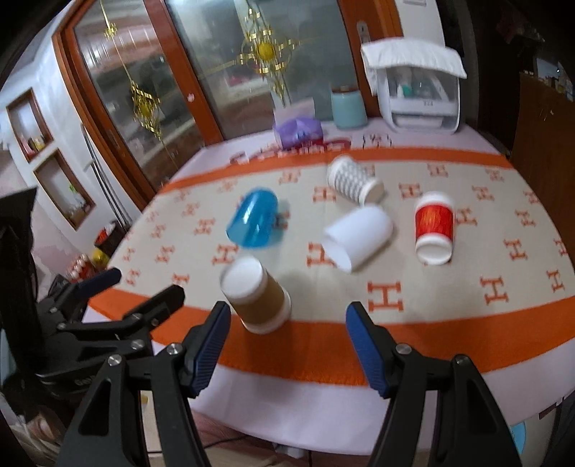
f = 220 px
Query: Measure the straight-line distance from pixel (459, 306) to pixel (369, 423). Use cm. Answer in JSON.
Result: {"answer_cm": 18.1}
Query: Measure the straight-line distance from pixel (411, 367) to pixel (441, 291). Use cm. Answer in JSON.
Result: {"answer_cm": 23.6}
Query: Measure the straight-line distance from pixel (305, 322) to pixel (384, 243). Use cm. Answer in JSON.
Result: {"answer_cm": 16.6}
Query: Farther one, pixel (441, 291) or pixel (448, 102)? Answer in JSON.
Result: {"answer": "pixel (448, 102)"}
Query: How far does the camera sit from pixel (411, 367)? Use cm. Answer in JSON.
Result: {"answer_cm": 6.1}
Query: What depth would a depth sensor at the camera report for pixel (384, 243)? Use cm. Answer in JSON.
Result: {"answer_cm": 31.1}
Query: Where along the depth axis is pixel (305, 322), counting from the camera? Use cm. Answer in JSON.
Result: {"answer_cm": 26.7}
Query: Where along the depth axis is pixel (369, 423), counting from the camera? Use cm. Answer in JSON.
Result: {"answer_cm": 16.6}
